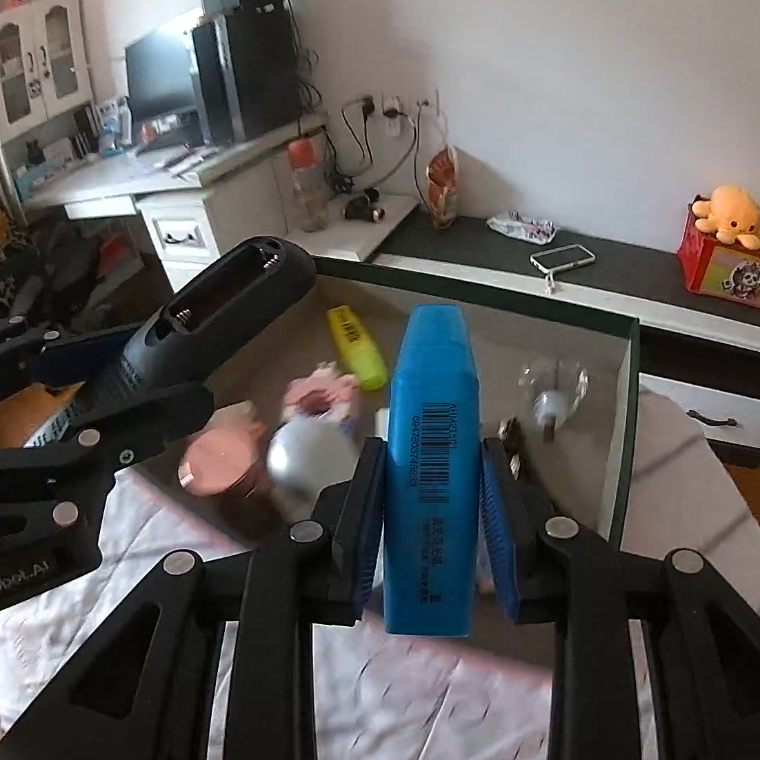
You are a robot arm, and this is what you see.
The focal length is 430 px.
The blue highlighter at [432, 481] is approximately 24 millimeters in width.
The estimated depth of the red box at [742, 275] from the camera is 823 millimeters.
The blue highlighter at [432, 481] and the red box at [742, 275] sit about 1071 millimeters from each other.
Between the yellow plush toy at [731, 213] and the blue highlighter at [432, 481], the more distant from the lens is the yellow plush toy.
